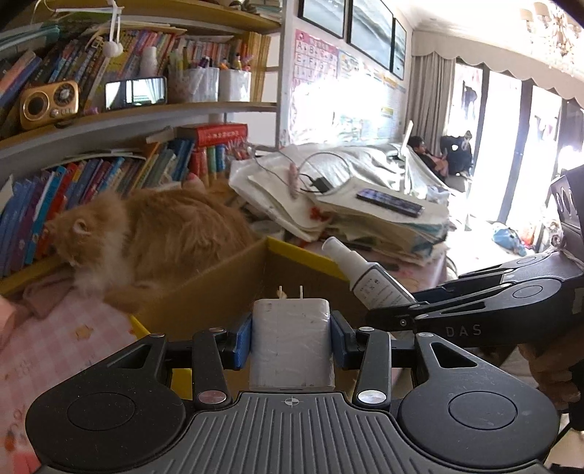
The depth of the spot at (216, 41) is 61.8 centimeters.
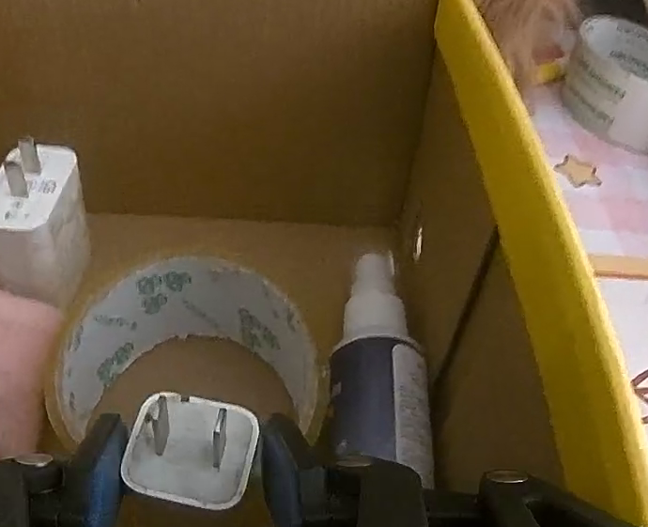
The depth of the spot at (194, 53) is 23.7 centimeters.
